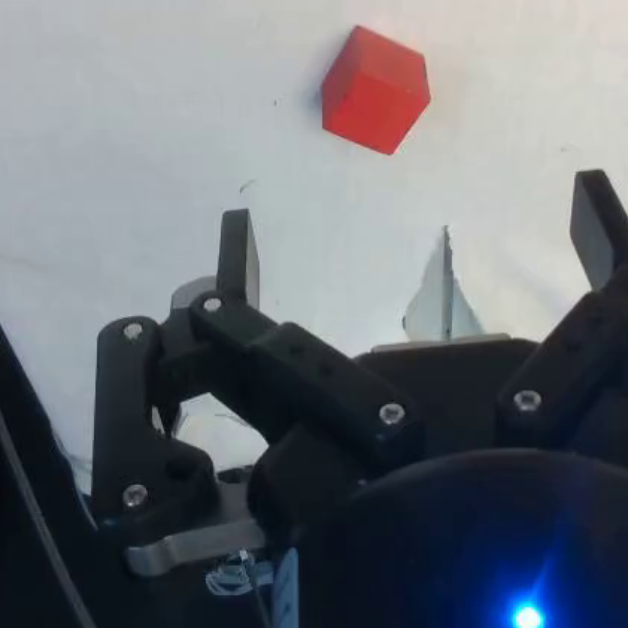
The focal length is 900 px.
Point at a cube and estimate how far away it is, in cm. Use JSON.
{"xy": [375, 90], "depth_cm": 53.7}
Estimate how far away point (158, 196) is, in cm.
66.7
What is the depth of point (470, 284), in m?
0.73
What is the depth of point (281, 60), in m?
0.58
